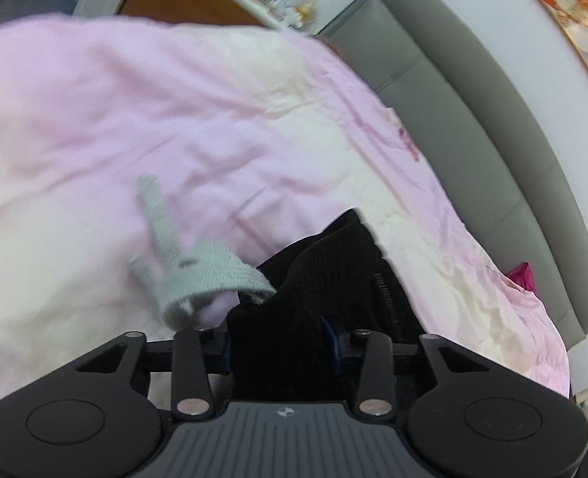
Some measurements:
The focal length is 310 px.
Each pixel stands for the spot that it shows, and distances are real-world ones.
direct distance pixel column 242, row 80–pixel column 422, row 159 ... 70.2 cm
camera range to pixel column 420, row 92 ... 90.5 cm
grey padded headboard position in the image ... column 492, row 139
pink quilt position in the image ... column 117, row 130
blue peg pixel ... not in this picture
